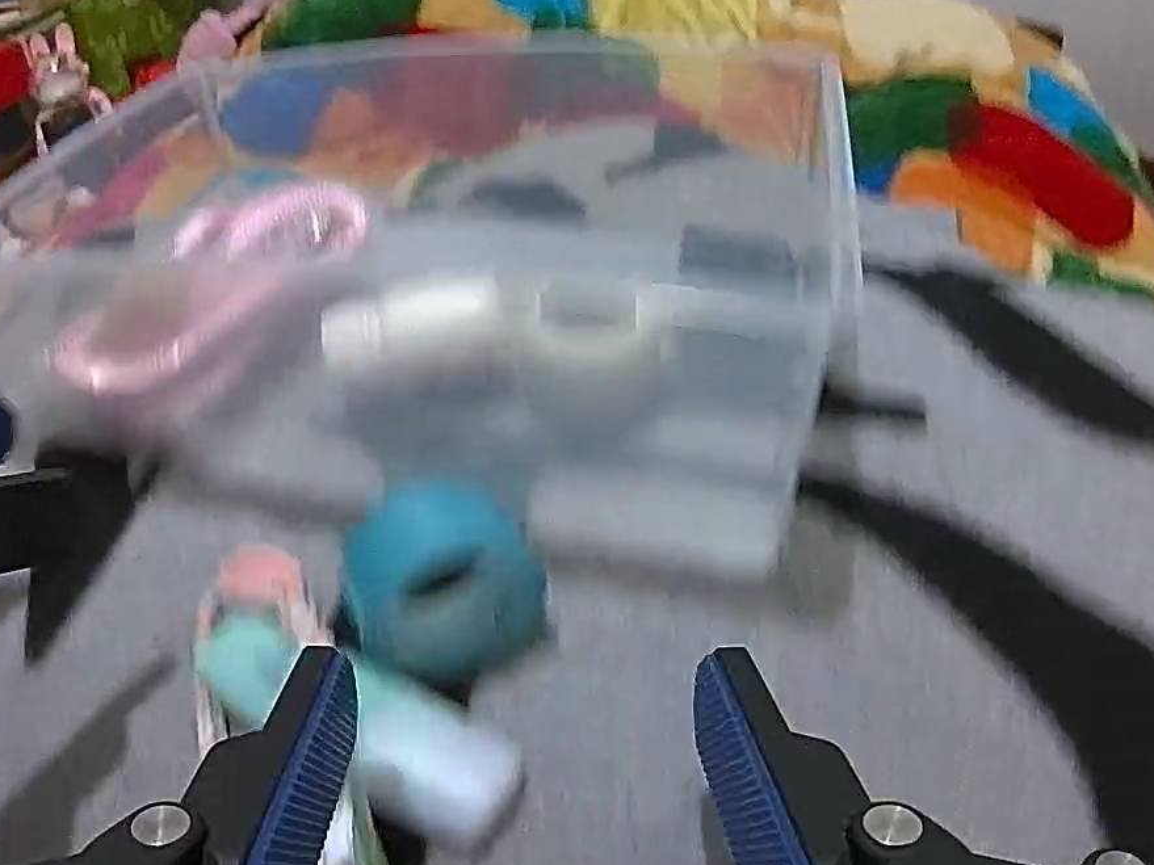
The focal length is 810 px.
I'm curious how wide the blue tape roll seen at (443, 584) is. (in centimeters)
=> Around 3.6 cm, I'd say.
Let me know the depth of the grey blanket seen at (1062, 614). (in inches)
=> It's 6.0 in away.
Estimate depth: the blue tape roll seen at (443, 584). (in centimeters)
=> The depth is 15.0 cm.
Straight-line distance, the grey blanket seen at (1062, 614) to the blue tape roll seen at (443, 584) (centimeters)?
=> It comes to 13.9 cm.
